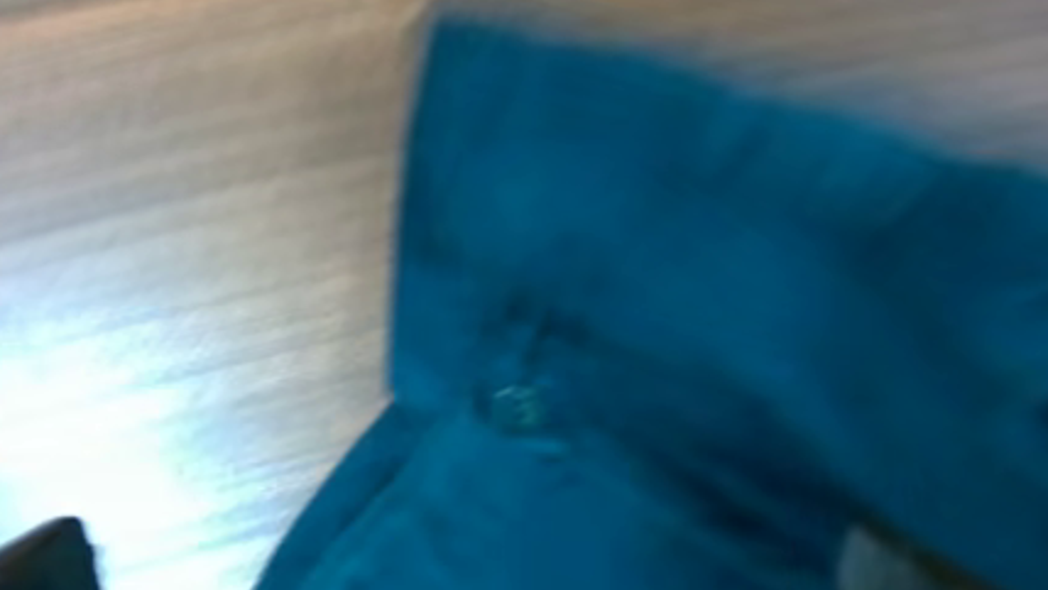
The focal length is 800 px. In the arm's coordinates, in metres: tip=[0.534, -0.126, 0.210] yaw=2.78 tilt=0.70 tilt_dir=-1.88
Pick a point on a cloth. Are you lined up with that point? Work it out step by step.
Cloth: at (770, 326)
Going straight down, the gripper lands at: (493, 501)
Offset right in the picture: about 0.107 m
Offset up in the picture: about 0.066 m
Picture right, in the arm's axes = (cos(yaw), sin(yaw)) = (cos(2.78), sin(2.78)) = (-0.935, 0.354)
Picture up, in the arm's axes = (-sin(yaw), cos(yaw)) = (-0.354, -0.935)
Move = offset right * picture right + offset up * picture up = 0.107 * (-0.935, 0.354) + 0.066 * (-0.354, -0.935) = (-0.123, -0.024) m
New position = tip + move = (0.534, -0.126) + (-0.123, -0.024) = (0.411, -0.150) m
Distance to move = sqrt((-0.123)^2 + (-0.024)^2) = 0.125 m
Lined up (within 0.02 m)? 0.125 >= 0.02, so no
